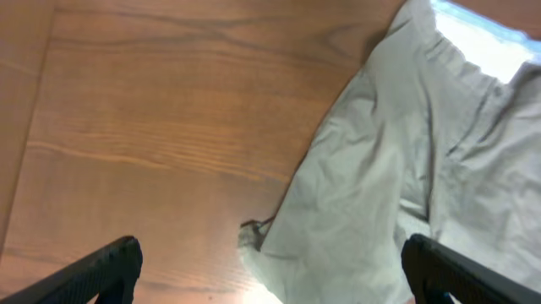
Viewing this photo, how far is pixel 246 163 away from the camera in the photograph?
0.463 metres

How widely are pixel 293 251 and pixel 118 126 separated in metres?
0.381

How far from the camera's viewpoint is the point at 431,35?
17.88 inches

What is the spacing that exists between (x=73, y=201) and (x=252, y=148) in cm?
34.0

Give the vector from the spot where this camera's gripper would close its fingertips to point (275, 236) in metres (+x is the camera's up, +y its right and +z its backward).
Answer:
(-0.102, 0.005, -0.349)

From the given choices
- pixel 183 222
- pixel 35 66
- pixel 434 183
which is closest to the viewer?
pixel 434 183

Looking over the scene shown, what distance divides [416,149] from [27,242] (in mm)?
694

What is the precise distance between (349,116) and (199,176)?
0.271 metres

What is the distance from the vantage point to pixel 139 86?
50.3 cm

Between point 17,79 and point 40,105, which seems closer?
point 17,79

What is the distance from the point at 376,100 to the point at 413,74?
0.074m

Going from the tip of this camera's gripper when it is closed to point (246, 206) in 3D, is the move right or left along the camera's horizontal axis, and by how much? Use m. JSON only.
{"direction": "left", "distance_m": 0.042}

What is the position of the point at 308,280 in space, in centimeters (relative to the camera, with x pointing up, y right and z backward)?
(-20.2, 5.7, -43.1)

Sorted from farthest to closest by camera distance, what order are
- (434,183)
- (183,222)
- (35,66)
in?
(35,66) > (183,222) > (434,183)

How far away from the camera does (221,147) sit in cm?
47.2

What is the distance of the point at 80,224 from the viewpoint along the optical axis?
0.483 metres

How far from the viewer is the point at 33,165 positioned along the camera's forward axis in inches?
19.98

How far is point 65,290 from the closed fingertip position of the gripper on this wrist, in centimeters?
5.7

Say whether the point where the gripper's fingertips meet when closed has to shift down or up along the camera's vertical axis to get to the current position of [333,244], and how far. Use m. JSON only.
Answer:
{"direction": "down", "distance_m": 0.112}

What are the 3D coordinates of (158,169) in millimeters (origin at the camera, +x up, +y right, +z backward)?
(-30, -200, -479)

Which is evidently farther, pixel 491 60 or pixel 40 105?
pixel 40 105

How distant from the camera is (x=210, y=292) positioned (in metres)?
0.445

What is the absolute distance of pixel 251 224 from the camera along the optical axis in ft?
1.478

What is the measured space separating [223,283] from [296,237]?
14.0 centimetres

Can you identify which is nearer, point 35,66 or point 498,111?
point 498,111

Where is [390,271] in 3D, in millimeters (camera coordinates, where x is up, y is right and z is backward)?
(-183, 180, -419)

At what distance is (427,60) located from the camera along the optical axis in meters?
0.450
